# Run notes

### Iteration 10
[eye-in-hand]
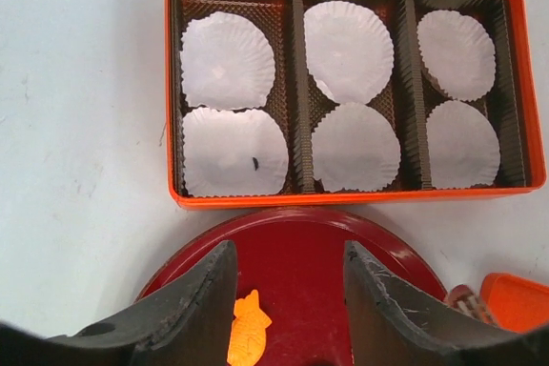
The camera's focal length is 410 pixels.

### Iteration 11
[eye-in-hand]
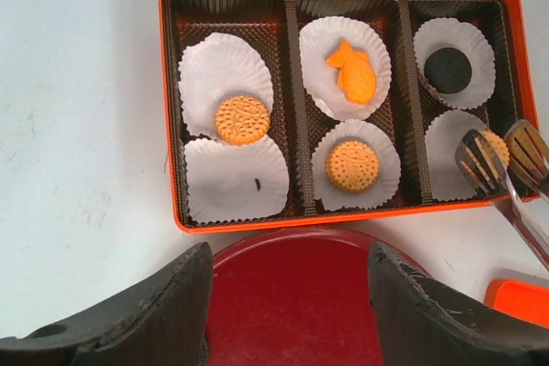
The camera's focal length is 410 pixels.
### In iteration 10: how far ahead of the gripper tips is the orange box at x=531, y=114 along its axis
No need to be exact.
About 21cm

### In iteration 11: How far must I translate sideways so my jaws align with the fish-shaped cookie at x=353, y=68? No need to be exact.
Right: 6cm

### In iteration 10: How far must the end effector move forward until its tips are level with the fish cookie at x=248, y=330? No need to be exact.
About 5cm

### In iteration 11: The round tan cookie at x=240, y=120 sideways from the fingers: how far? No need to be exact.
Left: 4cm

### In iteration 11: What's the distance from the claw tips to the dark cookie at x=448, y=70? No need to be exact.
About 33cm

